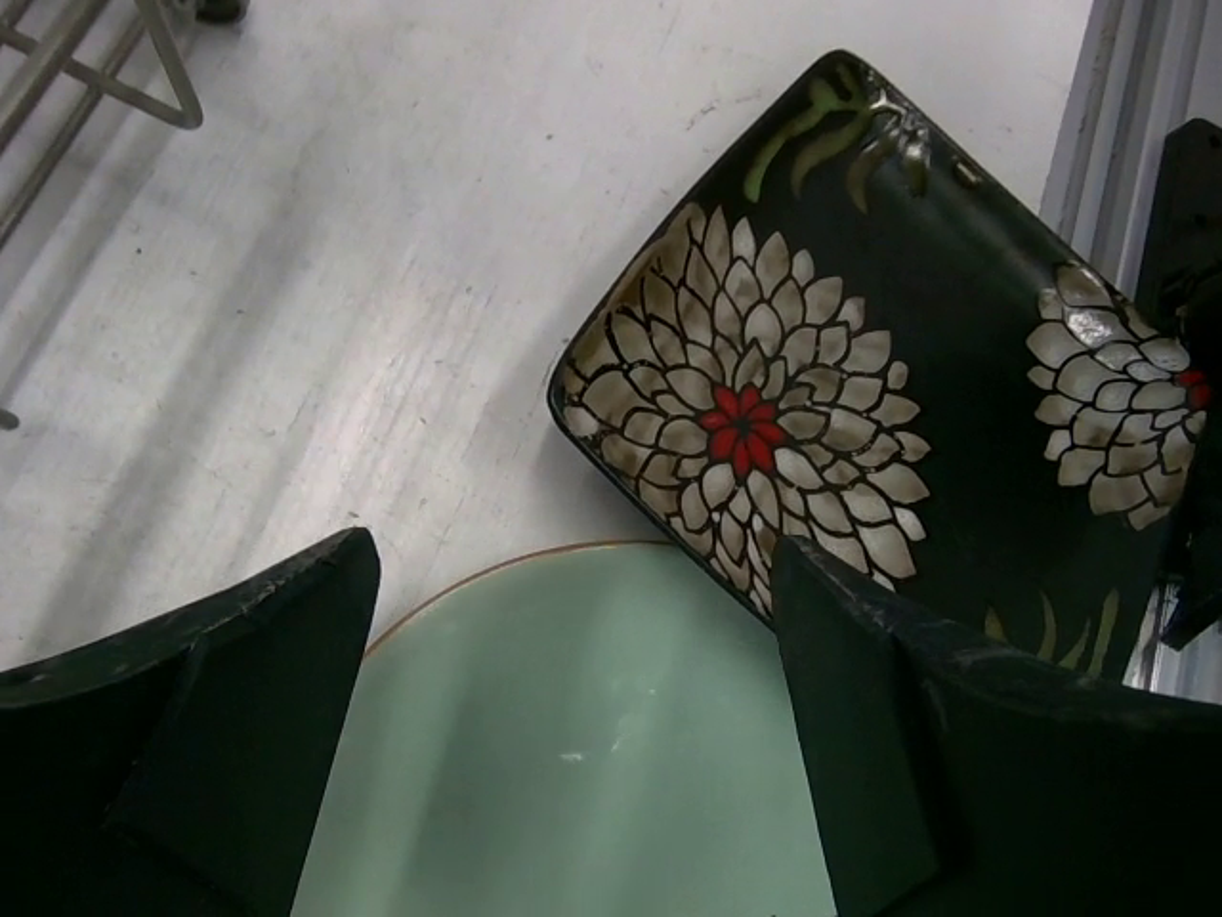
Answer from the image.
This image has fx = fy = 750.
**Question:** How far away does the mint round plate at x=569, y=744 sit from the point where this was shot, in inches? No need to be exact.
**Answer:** Approximately 8 in.

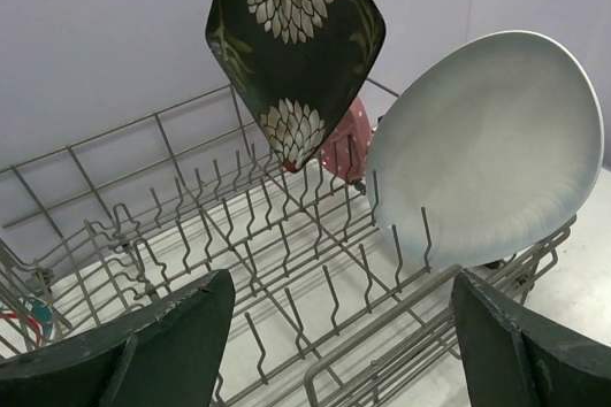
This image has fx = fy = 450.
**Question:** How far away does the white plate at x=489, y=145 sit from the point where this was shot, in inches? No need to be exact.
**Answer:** Approximately 17 in.

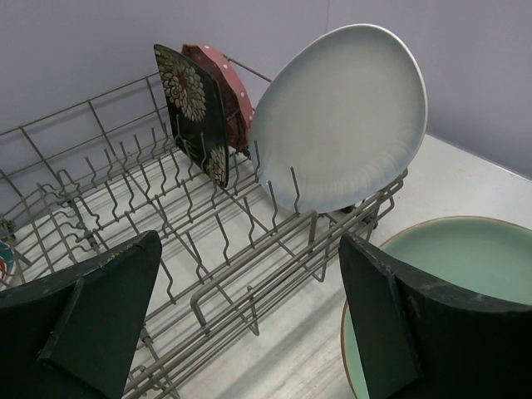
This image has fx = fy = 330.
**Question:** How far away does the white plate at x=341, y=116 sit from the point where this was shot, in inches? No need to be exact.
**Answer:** Approximately 16 in.

